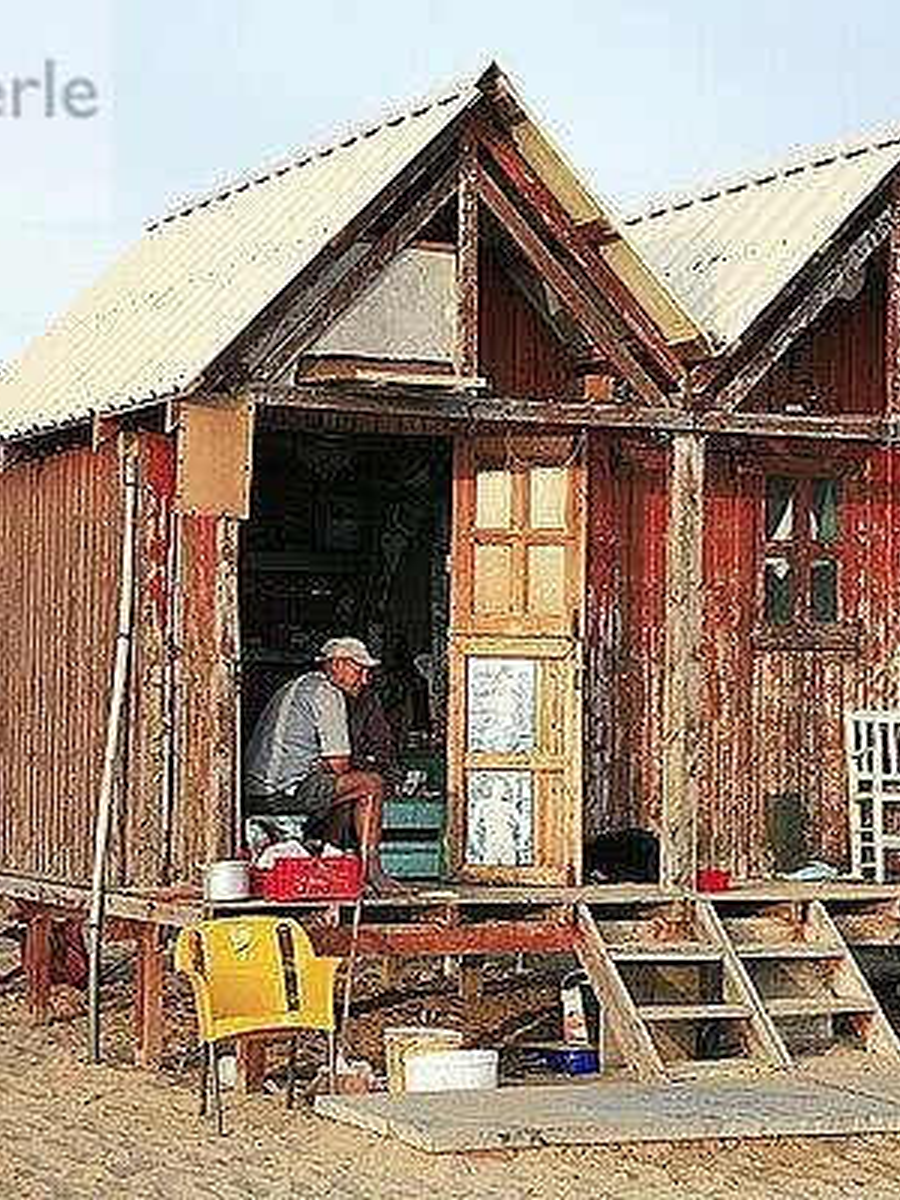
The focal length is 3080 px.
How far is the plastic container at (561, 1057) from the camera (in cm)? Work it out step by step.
Opposite edges: (522, 1055), (601, 1063)
Actual size ≈ 42.3 cm
Size in pixels = √((601 - 522)² + (1063 - 1055)²) = 79 px
Depth = focal length · actual size / size in pixels = 3080 · 42.3 / 79 = 1649.2 cm
